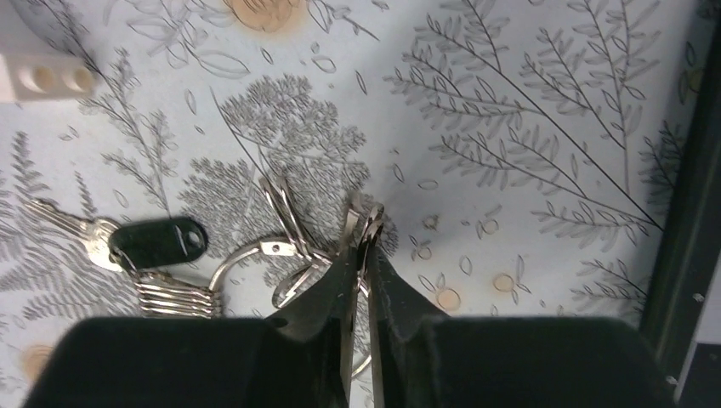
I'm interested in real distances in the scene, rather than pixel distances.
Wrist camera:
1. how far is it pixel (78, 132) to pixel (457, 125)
0.160 m
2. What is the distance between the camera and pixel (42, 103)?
0.156 m
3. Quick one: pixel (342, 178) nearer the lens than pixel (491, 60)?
nope
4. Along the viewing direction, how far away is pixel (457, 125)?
0.136 m
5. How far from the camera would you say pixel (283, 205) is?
0.156 m
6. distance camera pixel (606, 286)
0.149 m
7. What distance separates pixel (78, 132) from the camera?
0.158 m
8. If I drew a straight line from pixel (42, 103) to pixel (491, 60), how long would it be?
0.185 m
